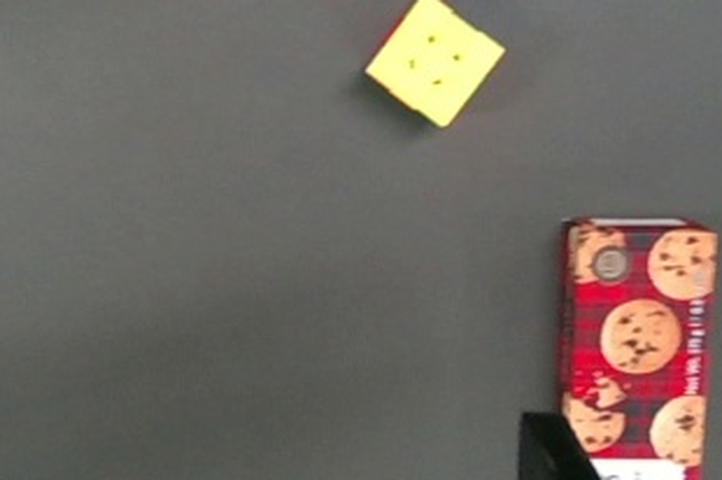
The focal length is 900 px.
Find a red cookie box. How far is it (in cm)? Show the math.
Position in the image: (634, 273)
Edge pixels: (559, 367), (706, 371)
Apparent size = sqrt((706 - 559)**2 + (371 - 367)**2) = 147 px
True size ~ 9.0 cm
Distance = focal length * true size / apparent size = 900 * 9.0 / 147 = 55.1 cm
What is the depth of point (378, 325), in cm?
59.1
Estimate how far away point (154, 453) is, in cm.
60.3
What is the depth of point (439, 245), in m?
0.584
